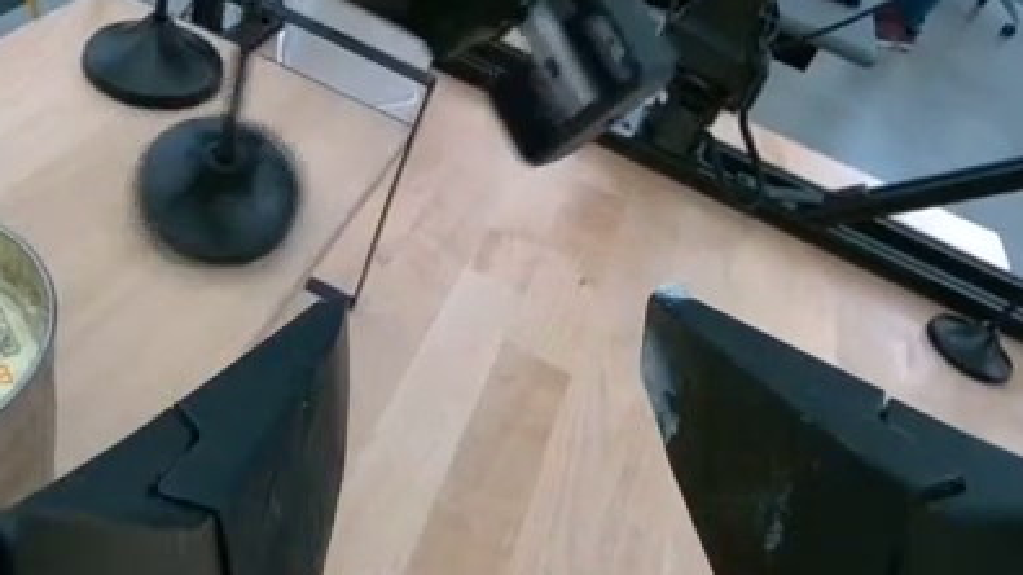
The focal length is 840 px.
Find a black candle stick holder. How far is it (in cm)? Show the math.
Location: (218, 192)
Edges: (138, 191), (277, 142)
Size in pixels = √((277 - 138)² + (191 - 142)²) = 147 px
Physical size ≈ 6.5 cm
Depth = focal length · physical size / size in pixels = 840 · 6.5 / 147 = 37.1 cm
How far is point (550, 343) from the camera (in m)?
0.568
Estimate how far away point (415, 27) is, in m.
0.253
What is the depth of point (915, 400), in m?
0.630
